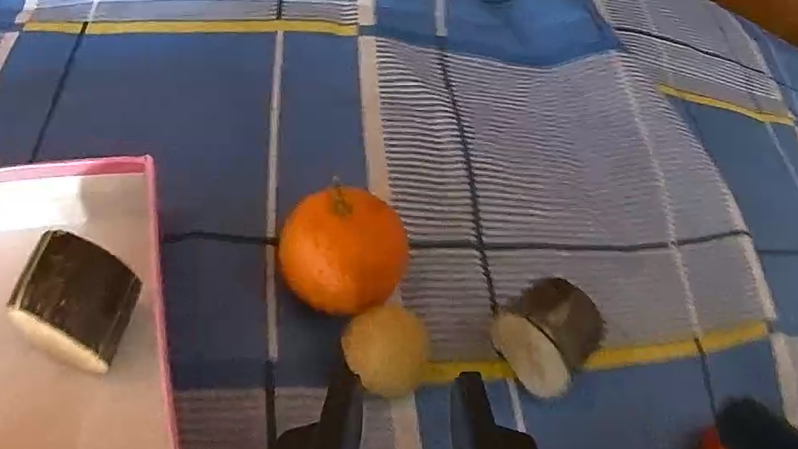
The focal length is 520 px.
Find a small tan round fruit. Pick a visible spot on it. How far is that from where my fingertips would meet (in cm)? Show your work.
Where the fingertips would meet: pixel (401, 384), depth ≈ 13.1 cm
Small tan round fruit: pixel (386, 350), depth ≈ 14.2 cm
Forward = object depth − fingertip depth = 14.2 − 13.1 = 1.1 cm
Right of the fingertips ≈ -0.4 cm
Down from the fingertips ≈ -0.7 cm
Total distance = √(forward² + right² + down²) = √(1.1² + (-0.4)² + (-0.7)²) = 1.4 cm
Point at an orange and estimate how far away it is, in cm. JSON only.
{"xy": [342, 249], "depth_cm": 14.3}
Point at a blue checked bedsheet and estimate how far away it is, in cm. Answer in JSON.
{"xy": [577, 132], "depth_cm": 23.3}
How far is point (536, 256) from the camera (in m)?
0.195
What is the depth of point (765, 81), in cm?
32.3
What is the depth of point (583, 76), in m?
0.243
